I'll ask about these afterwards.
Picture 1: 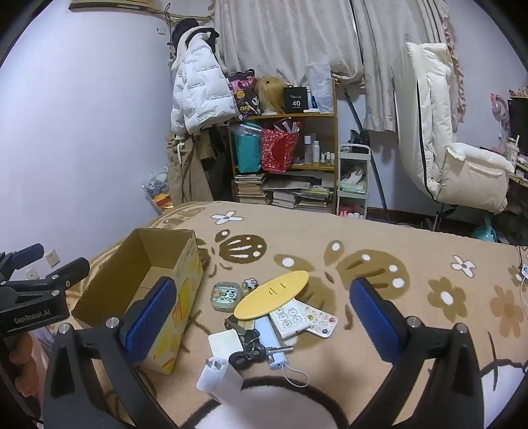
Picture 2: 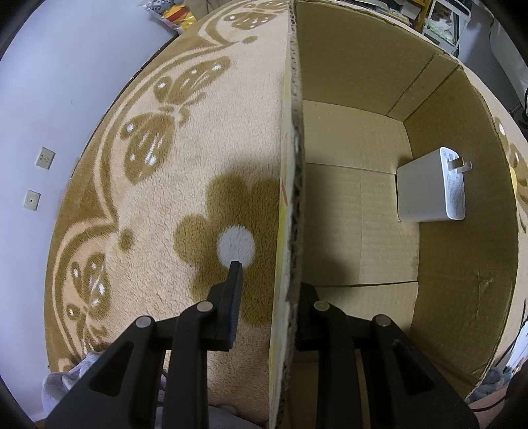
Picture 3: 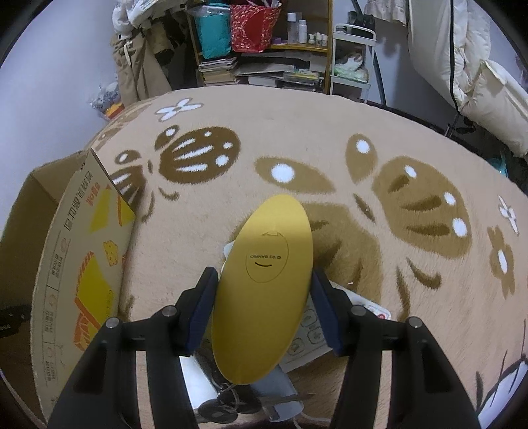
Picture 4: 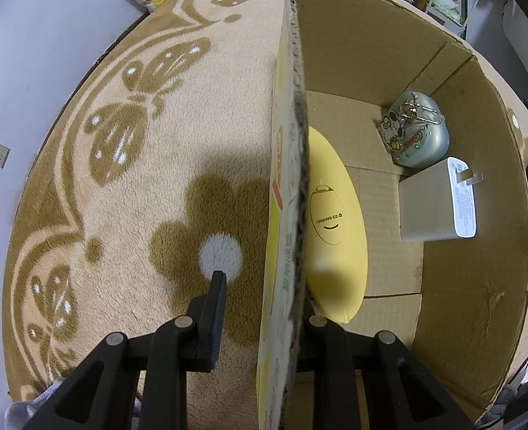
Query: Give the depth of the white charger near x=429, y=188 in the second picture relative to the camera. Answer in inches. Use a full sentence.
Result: The camera sees the white charger near x=429, y=188 in the second picture at a depth of 4.4 inches.
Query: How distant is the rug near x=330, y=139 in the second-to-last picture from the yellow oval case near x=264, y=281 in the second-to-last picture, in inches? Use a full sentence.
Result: Going straight from the yellow oval case near x=264, y=281 in the second-to-last picture to the rug near x=330, y=139 in the second-to-last picture covers 9.0 inches.
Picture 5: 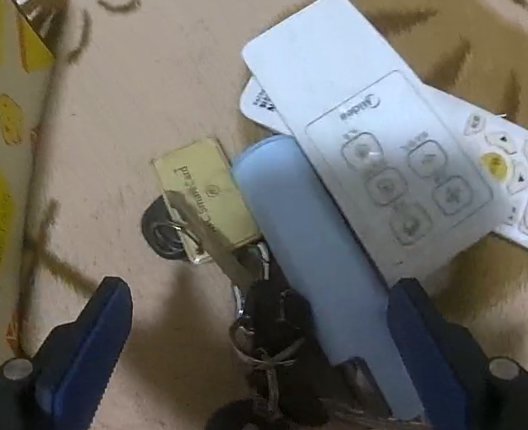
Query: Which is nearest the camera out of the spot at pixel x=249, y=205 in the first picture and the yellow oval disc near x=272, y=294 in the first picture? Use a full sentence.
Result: For the spot at pixel x=249, y=205 in the first picture versus the yellow oval disc near x=272, y=294 in the first picture, closer to the camera is the yellow oval disc near x=272, y=294 in the first picture.
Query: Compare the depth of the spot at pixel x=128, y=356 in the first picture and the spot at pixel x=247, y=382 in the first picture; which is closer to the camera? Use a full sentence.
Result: Comparing how far the spot at pixel x=128, y=356 in the first picture and the spot at pixel x=247, y=382 in the first picture are from the camera, the nearer is the spot at pixel x=128, y=356 in the first picture.
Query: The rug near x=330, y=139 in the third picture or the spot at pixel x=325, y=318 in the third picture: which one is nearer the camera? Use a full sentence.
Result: The nearer to the camera, of the rug near x=330, y=139 in the third picture and the spot at pixel x=325, y=318 in the third picture, is the spot at pixel x=325, y=318 in the third picture.
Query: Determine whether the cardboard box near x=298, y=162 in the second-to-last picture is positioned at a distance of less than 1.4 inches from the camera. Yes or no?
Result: No.
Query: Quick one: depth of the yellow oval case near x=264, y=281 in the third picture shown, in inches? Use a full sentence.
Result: Along the camera's viewing axis, the yellow oval case near x=264, y=281 in the third picture shown is 4.3 inches out.
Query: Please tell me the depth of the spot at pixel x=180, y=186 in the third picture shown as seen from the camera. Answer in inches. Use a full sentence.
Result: The distance from the camera to the spot at pixel x=180, y=186 in the third picture shown is 9.0 inches.
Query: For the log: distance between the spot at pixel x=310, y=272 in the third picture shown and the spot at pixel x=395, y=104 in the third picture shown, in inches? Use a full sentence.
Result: Going straight from the spot at pixel x=310, y=272 in the third picture shown to the spot at pixel x=395, y=104 in the third picture shown covers 55.6 inches.
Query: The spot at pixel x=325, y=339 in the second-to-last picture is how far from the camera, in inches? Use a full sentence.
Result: The distance between the lens and the spot at pixel x=325, y=339 in the second-to-last picture is 2.6 inches.
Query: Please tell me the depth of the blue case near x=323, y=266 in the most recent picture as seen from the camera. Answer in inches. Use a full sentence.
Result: The distance between the camera and the blue case near x=323, y=266 in the most recent picture comes out to 5.3 inches.
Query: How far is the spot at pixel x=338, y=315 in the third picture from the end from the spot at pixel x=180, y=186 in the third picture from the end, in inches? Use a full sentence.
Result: The spot at pixel x=338, y=315 in the third picture from the end and the spot at pixel x=180, y=186 in the third picture from the end are 8.6 inches apart.
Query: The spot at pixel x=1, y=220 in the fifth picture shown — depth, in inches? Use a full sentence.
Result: Along the camera's viewing axis, the spot at pixel x=1, y=220 in the fifth picture shown is 6.7 inches out.
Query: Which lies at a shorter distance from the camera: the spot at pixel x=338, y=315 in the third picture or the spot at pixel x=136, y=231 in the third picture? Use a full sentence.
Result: Out of the spot at pixel x=338, y=315 in the third picture and the spot at pixel x=136, y=231 in the third picture, closest to the camera is the spot at pixel x=338, y=315 in the third picture.
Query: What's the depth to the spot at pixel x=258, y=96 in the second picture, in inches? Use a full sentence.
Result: The picture puts the spot at pixel x=258, y=96 in the second picture at a depth of 7.4 inches.
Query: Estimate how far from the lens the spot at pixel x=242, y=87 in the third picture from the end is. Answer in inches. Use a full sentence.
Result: The scene depth at the spot at pixel x=242, y=87 in the third picture from the end is 15.0 inches.
